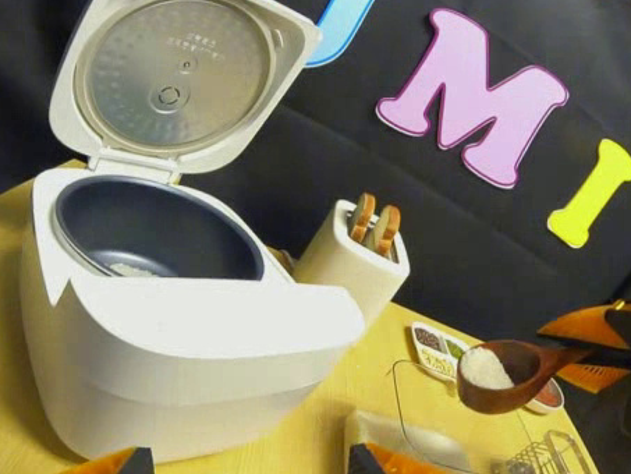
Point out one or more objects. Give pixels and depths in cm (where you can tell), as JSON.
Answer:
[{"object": "wooden spoon", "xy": [518, 365]}, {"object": "white rice cooker", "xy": [176, 356], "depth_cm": 22.1}, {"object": "white holder", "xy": [350, 262], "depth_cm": 56.8}]

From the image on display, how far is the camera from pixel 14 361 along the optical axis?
325 mm

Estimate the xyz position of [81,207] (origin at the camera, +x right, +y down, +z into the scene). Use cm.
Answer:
(-22.2, -3.5, 38.3)

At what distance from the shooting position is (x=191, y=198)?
1.510ft

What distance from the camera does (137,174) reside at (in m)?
0.45

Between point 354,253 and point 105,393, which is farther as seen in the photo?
point 354,253

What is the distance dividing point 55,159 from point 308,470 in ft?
2.43

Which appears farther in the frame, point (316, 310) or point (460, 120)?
point (460, 120)

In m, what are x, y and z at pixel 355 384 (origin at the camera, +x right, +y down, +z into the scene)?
(0.058, 0.219, 0.560)

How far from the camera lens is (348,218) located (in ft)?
2.11

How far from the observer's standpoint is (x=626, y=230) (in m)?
0.91

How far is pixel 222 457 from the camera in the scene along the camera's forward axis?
0.35 m

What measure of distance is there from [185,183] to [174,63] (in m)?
0.42

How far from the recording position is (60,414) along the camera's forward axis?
0.822 feet

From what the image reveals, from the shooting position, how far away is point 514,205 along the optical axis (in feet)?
2.83

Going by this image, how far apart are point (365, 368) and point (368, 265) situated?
0.567 ft

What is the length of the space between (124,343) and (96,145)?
282mm
